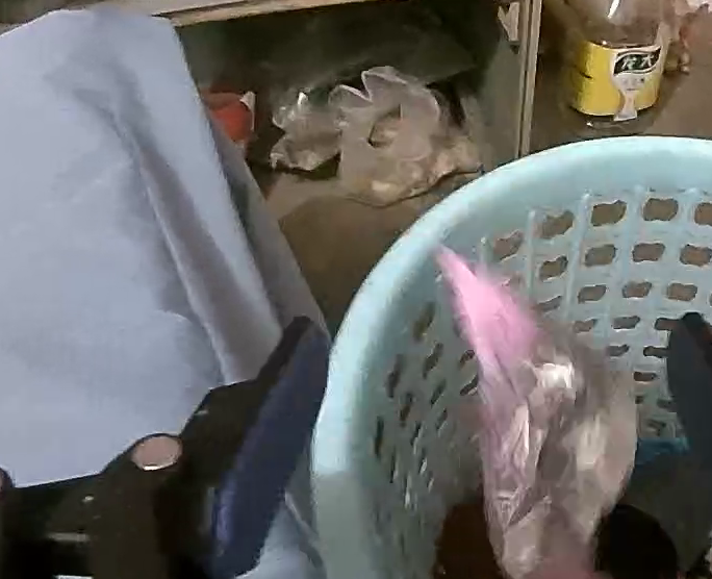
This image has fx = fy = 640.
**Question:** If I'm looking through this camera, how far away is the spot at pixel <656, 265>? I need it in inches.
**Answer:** 10.3 in.

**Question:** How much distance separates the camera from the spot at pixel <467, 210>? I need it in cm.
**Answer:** 21.2 cm.

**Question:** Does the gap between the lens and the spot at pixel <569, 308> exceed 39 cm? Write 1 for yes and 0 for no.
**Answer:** 0

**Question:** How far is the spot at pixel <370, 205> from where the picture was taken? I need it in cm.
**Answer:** 90.2 cm.

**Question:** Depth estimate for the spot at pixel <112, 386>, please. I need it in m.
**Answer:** 0.207 m.

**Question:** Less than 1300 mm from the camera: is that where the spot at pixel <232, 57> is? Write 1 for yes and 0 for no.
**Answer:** 1

